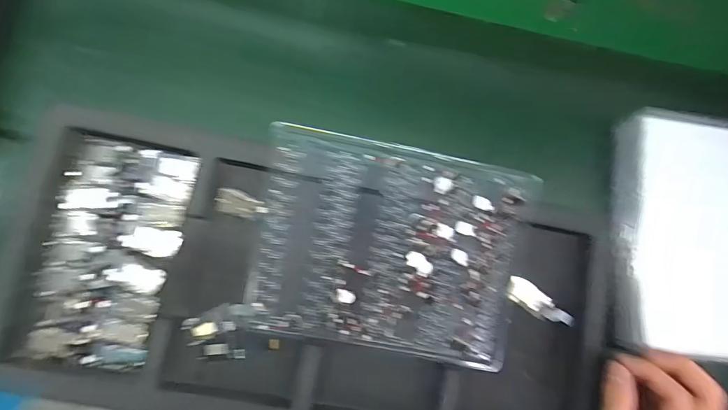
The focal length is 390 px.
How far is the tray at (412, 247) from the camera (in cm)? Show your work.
Edge pixels: (261, 222), (510, 268)
True size: about 20.8 cm
Size in pixels = sqrt((510 - 261)^2 + (268 - 222)^2) = 253 px
Distance from the camera = focal length * true size / size in pixels = 390 * 20.8 / 253 = 32.1 cm
